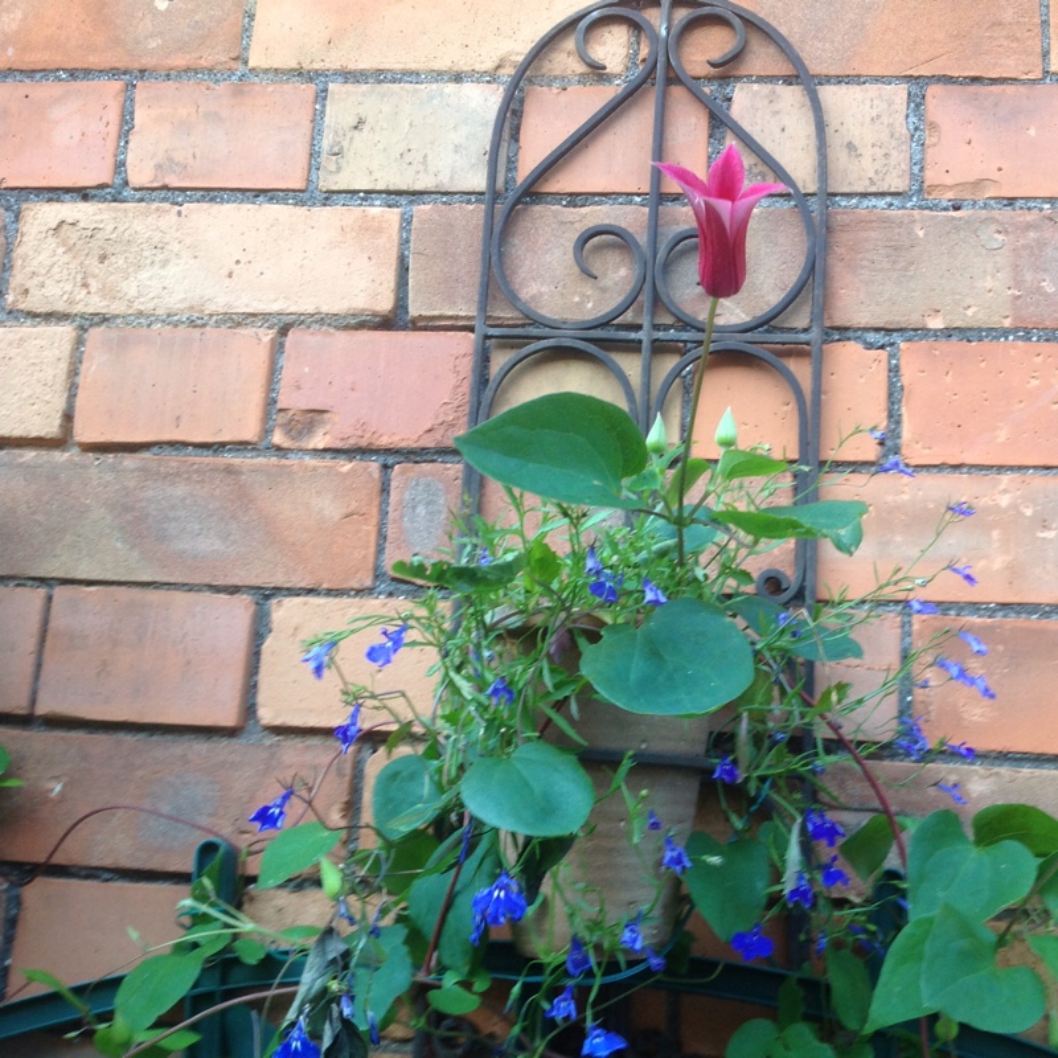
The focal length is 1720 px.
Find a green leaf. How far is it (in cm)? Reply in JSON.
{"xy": [560, 450], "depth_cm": 73.7}
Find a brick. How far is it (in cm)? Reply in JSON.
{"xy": [562, 274], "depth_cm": 102.7}
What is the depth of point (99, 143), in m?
1.09
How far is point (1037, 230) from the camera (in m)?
1.00
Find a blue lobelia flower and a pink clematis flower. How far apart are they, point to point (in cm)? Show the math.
Blue lobelia flower: at (497, 905), depth ≈ 73.9 cm
Pink clematis flower: at (721, 218), depth ≈ 75.9 cm
Gap across the image ≈ 31.5 cm
Depth gap = 75.9 − 73.9 = 2.0 cm
Straight-line distance = √(gap across the image² + depth gap²) = √(31.5² + 2.0²) = 31.6 cm
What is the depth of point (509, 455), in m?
0.73
